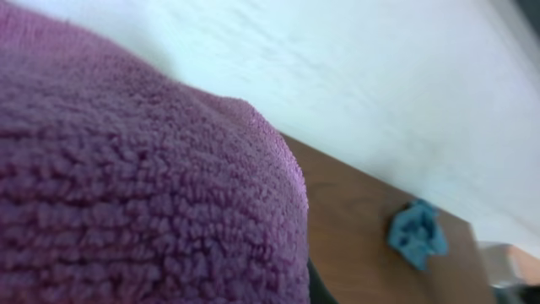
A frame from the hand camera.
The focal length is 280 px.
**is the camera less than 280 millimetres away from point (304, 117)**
No

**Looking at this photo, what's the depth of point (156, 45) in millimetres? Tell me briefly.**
Around 413 millimetres.

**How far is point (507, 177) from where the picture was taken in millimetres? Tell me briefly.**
Close to 729 millimetres.

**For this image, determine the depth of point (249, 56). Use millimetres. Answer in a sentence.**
I'd estimate 435 millimetres.

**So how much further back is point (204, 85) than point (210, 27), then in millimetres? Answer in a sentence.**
It's 84 millimetres deeper.

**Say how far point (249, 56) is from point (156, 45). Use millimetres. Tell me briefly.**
Roughly 141 millimetres in a straight line.

